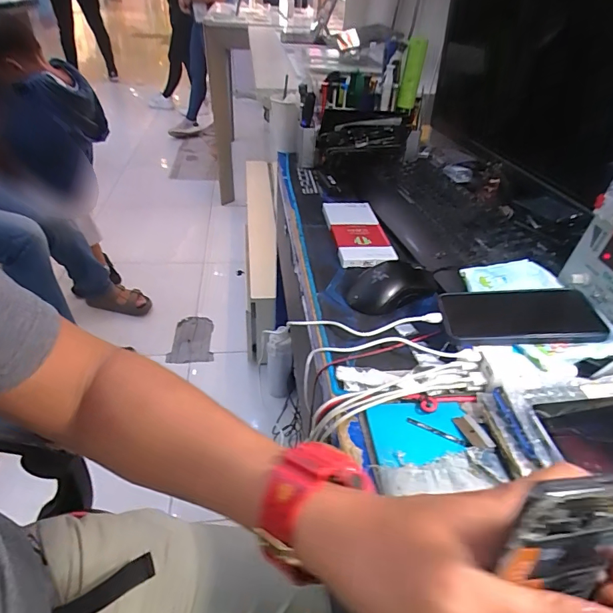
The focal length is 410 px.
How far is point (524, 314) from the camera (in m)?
0.443
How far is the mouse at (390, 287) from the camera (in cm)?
54.5
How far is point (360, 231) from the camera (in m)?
0.652
